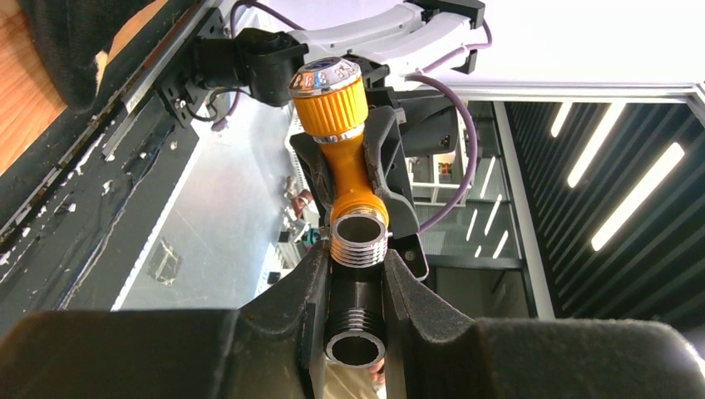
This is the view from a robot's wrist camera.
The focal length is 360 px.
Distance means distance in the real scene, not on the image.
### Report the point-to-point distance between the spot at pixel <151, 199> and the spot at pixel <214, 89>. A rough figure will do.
~0.2 m

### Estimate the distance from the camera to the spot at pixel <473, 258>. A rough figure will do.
~4.6 m

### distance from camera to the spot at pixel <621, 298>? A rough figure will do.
~3.0 m

